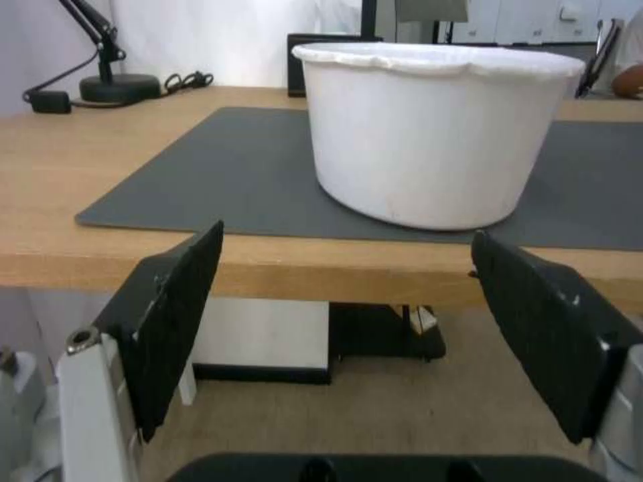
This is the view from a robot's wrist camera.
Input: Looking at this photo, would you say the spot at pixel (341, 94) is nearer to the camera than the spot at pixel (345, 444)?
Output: yes
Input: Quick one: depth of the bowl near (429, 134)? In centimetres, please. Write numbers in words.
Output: twenty-one centimetres
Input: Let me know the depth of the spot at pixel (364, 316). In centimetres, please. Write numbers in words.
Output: one hundred thirty-six centimetres
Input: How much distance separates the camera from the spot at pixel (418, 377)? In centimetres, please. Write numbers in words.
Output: one hundred twenty centimetres
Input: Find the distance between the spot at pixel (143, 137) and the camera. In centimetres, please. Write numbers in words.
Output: forty-four centimetres
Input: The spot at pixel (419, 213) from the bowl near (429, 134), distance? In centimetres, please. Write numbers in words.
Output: five centimetres
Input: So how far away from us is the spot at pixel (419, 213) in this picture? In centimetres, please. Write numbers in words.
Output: twenty-four centimetres
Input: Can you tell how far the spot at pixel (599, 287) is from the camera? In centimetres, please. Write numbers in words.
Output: twenty-two centimetres
